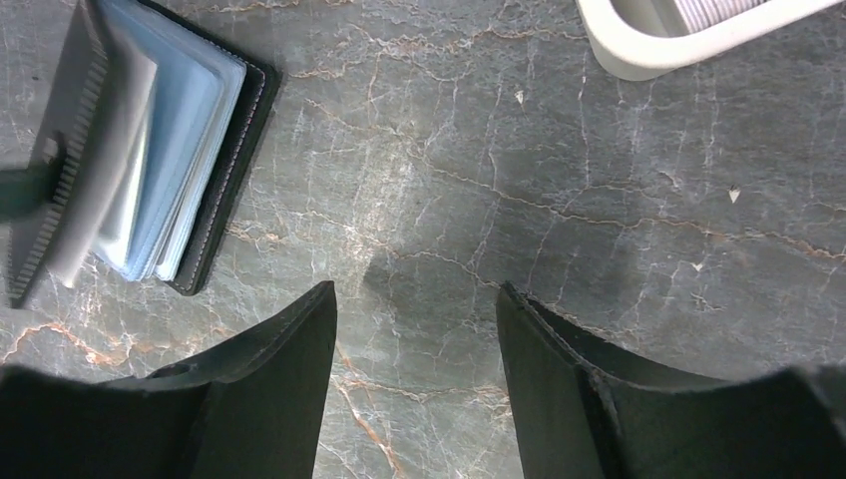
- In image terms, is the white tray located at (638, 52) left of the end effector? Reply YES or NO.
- NO
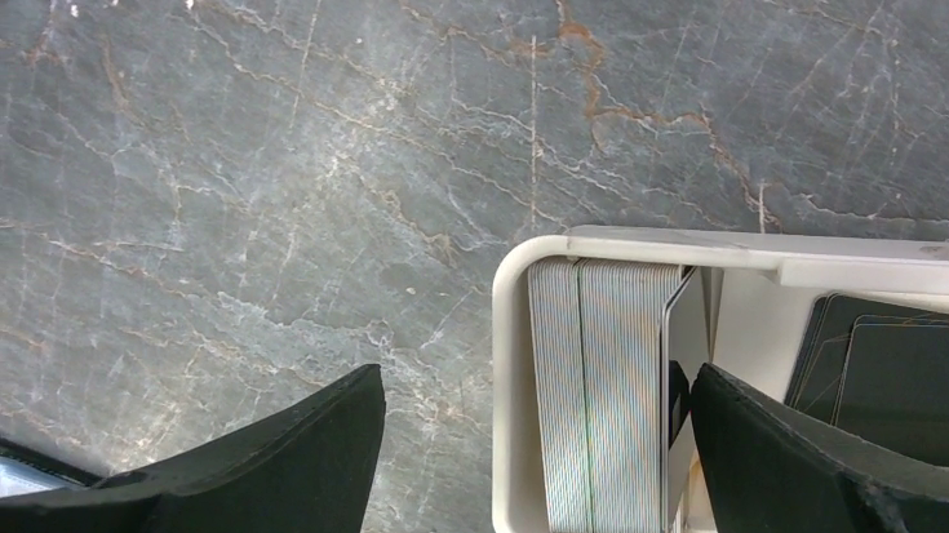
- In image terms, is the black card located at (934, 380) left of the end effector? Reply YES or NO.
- NO
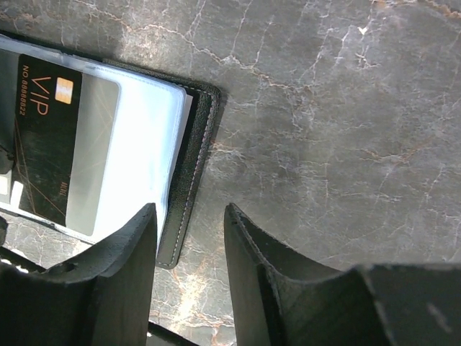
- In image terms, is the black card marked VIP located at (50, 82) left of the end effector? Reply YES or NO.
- YES
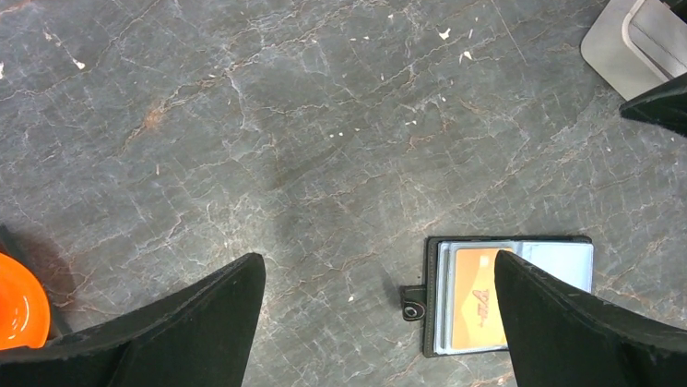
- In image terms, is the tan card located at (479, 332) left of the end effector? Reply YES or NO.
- NO
